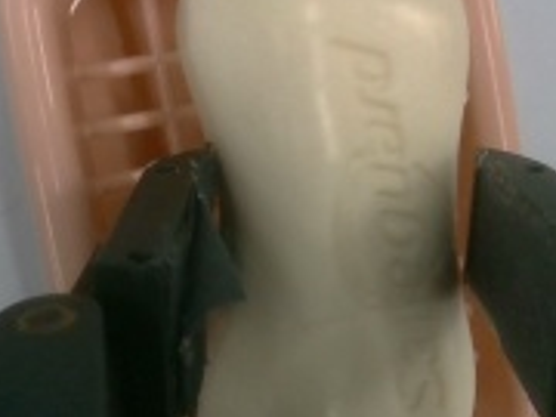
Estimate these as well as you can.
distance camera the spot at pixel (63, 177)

0.112 m

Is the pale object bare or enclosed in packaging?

Bare

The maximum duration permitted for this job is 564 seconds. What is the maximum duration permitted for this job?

The maximum permitted duration is 564 seconds.

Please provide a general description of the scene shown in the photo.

A pale, smooth object with raised lettering and a narrowed middle lies in front of a pinkish-orange item with a grid-like surface. Dark gripper fingers are visible on the left and right sides. The surroundings at the edges of the view are greyish, and the image is somewhat blurry.

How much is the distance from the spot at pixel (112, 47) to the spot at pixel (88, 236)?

0.036 m

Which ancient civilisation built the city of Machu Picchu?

The Inca civilisation

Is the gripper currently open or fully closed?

Open, at least partly

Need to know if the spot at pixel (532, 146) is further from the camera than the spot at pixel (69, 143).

Yes

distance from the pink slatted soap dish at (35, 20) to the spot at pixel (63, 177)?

0.026 m

